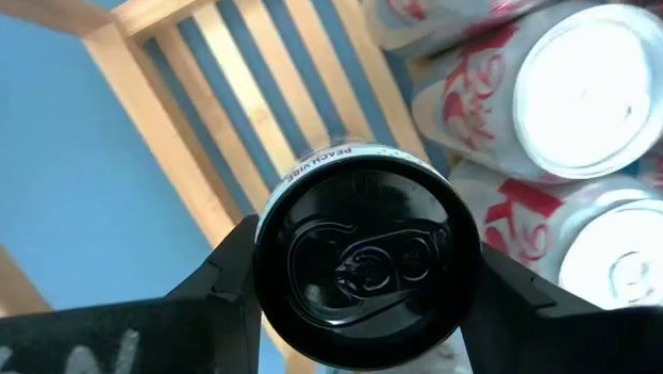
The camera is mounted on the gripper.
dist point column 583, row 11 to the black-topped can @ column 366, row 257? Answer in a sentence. It's about 103 mm.
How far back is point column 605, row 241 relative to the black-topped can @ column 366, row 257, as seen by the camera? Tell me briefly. Just about 37 mm.
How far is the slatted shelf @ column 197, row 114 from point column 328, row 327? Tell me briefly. About 171 mm, straight-line.
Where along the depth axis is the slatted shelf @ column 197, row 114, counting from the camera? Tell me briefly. Close to 217 mm.
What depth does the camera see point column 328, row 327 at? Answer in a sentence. It's roughly 94 mm from the lens.
